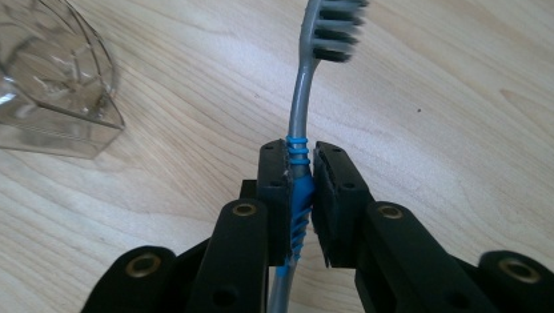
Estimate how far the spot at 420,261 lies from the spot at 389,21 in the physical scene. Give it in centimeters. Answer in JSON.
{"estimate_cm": 16.6}
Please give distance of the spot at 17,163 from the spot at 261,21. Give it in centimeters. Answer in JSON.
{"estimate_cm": 16.3}
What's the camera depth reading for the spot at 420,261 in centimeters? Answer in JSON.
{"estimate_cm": 5.6}
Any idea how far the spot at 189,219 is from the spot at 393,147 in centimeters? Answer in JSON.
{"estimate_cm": 12.3}
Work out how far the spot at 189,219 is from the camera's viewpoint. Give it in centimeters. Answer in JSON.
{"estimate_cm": 16.0}
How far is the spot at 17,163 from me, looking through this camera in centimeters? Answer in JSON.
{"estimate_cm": 16.3}
